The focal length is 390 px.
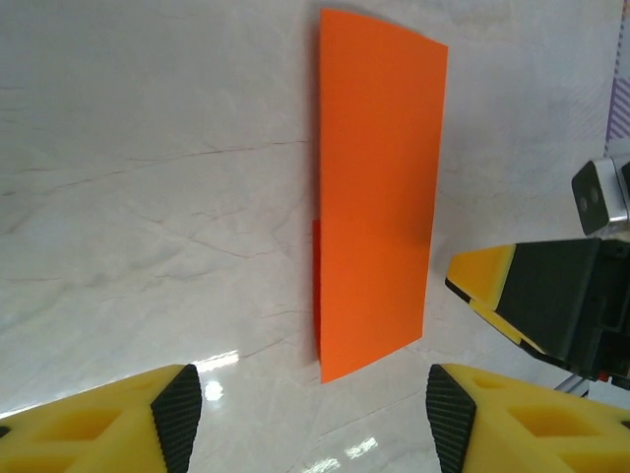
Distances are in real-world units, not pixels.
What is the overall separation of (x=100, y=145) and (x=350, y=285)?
0.144m

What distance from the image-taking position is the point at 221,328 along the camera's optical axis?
0.593 ft

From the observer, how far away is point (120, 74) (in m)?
0.141

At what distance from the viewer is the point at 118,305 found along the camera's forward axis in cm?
15.0

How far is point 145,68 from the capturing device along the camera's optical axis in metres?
0.146

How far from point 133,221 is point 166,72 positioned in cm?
6.0

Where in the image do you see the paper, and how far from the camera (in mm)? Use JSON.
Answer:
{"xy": [379, 187], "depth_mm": 224}

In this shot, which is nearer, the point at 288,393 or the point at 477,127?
the point at 288,393

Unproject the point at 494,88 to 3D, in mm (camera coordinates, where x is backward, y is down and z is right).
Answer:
(-316, -123, 153)

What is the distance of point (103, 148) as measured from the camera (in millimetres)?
140

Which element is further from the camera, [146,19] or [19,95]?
[146,19]

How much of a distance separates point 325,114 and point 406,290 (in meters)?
0.130

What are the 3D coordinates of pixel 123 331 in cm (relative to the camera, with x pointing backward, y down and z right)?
(-15.2, 3.7, -7.4)

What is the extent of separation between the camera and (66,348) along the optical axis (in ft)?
0.460

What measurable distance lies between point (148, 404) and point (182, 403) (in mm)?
14

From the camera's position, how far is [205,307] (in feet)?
0.570

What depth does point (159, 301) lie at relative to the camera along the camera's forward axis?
0.160m

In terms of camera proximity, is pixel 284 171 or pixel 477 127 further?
pixel 477 127
